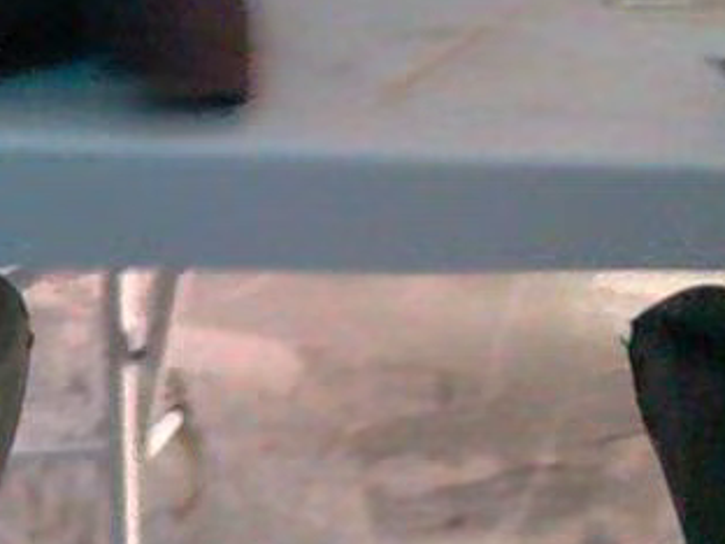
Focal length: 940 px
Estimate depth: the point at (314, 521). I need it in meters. Roughly 1.076m from the viewpoint.
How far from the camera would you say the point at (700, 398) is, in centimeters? It's roughly 9.3cm from the lens.
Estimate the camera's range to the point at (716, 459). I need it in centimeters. About 9.1cm.
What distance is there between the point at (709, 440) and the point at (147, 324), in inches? It comes to 25.7in.
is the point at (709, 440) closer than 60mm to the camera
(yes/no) No.
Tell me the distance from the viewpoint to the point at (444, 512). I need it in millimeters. 1128mm, roughly.
